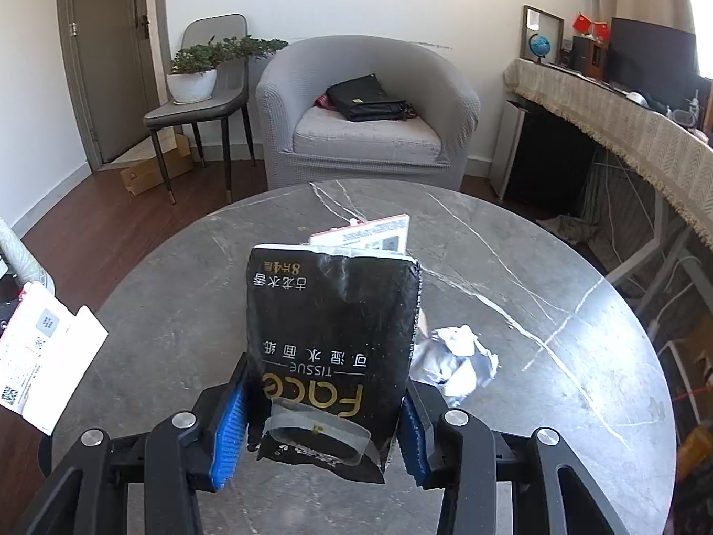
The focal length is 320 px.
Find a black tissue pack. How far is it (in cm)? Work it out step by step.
Position in the image: (330, 316)
Endpoints: (248, 355), (408, 369)
Size in pixels = √((408 - 248)² + (369 - 355)²) = 161 px
Real size ≈ 4.7 cm
Depth = focal length · real size / size in pixels = 320 · 4.7 / 161 = 9.3 cm
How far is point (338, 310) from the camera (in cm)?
8.7
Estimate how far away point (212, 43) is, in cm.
116.0
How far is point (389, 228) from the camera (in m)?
0.216
